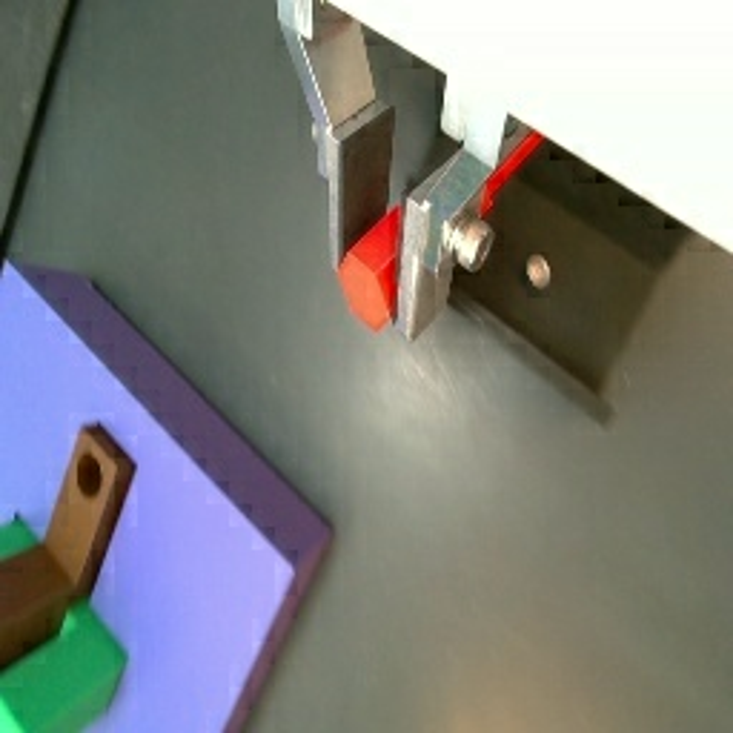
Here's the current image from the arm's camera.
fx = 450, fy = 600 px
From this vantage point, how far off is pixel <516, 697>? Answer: about 23.6 centimeters
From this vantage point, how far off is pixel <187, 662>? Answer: about 23.8 centimeters
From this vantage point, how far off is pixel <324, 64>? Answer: about 12.5 centimeters
